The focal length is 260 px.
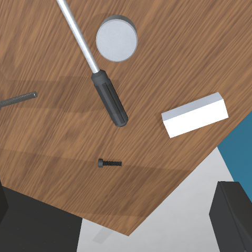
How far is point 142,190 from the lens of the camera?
303 millimetres

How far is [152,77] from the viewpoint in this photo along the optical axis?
9.10 inches

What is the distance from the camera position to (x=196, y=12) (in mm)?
204

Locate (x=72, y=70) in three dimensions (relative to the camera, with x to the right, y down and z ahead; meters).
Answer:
(-0.047, -0.048, 0.229)

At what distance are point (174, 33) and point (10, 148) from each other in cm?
19.7

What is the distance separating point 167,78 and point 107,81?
0.053m

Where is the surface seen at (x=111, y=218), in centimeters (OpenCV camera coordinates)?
(-1.8, 11.8, 33.0)

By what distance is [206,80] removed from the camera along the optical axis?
0.763 feet

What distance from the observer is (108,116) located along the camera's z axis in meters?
0.253

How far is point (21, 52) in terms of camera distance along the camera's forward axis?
0.220 meters

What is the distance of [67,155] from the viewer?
0.278 m

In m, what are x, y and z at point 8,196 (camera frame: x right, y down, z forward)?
(-0.248, 0.149, 0.548)

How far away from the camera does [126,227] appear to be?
1.107 ft

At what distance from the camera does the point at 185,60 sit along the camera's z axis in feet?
0.732
